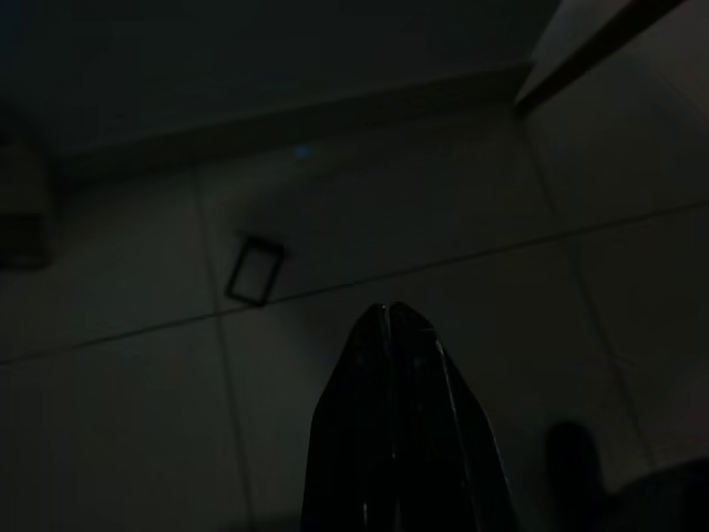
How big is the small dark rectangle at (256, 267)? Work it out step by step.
Real span ≈ 11.0 cm
Opposite edges: (243, 302), (268, 240)
Span in pixels = √((268 - 243)² + (302 - 240)²) = 67 px
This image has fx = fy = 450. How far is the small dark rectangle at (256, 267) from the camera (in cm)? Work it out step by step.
Distance = focal length · real span / span in pixels = 450 · 11.0 / 67 = 73.9 cm
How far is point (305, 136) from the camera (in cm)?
79.7
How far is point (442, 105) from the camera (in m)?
0.808
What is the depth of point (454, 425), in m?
0.070
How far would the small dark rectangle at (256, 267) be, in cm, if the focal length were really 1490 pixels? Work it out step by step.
Distance = focal length · real span / span in pixels = 1490 · 11.0 / 67 = 244.6 cm
